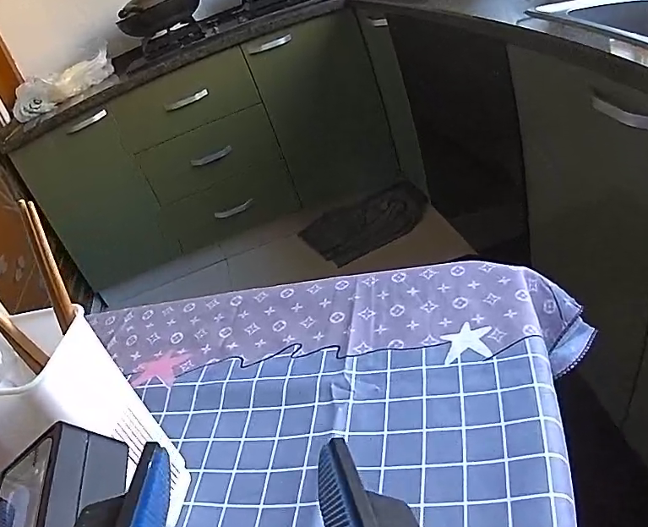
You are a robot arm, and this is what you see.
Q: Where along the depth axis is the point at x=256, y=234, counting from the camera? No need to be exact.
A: It's 78 inches away.
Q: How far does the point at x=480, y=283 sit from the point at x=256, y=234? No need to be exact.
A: Approximately 63 inches.
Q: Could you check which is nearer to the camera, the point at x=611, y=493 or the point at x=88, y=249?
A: The point at x=611, y=493, by the look of it.
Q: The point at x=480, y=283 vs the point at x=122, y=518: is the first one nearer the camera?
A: No.
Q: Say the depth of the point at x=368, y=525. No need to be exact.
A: Around 3 inches.
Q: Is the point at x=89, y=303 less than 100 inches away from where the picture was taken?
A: Yes.
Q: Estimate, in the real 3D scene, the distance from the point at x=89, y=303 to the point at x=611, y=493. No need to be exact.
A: About 72 inches, straight-line.
